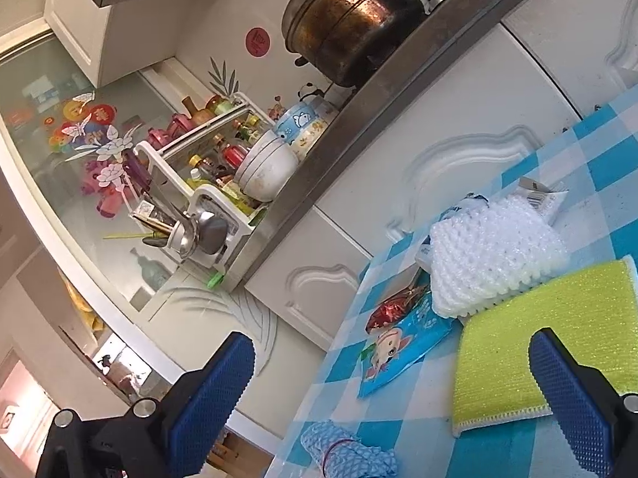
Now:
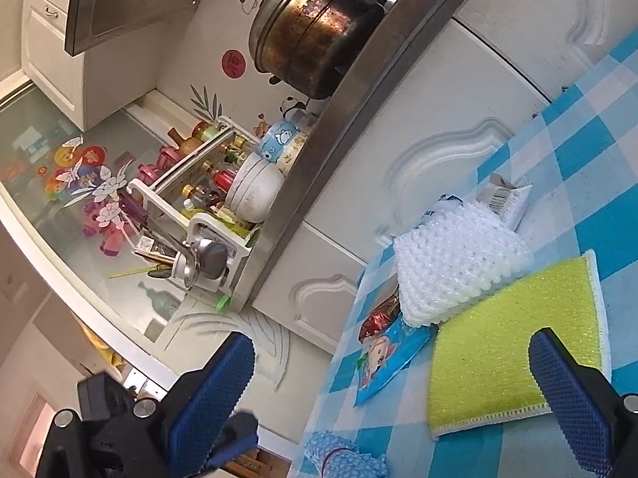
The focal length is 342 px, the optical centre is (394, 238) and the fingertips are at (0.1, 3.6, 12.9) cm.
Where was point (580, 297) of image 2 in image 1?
[624, 295]
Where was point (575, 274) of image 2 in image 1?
[618, 274]
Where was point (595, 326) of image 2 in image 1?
out of view
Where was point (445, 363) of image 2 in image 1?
[474, 356]
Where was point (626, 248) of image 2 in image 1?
out of view
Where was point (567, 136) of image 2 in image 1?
[600, 151]
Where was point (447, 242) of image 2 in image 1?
[491, 231]
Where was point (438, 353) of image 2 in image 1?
[466, 346]
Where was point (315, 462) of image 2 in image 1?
[314, 452]
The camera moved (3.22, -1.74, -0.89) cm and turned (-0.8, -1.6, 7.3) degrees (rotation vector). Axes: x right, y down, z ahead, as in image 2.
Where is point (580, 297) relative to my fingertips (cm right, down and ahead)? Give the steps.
Same point in image 1: (624, 295)
Lens distortion: too large to triangulate
Estimated depth: about 14.9 cm
Right of the camera: about 9.2 cm
Down from the camera: about 2.9 cm
From the fingertips = (right, down, depth) - fingertips = (9.2, 2.9, 14.9) - (0.1, 3.6, 12.9) = (9.1, -0.7, 2.0) cm
If I closed now, would that point be between the fingertips? no
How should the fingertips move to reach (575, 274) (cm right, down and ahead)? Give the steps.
Same point in image 1: (618, 274)
Lens distortion: too large to triangulate
Estimated depth: about 16.2 cm
Right of the camera: about 9.6 cm
Down from the camera: about 1.9 cm
From the fingertips = (right, down, depth) - fingertips = (9.6, 1.9, 16.2) - (0.1, 3.6, 12.9) = (9.5, -1.7, 3.3) cm
If I closed now, would that point be between the fingertips? no
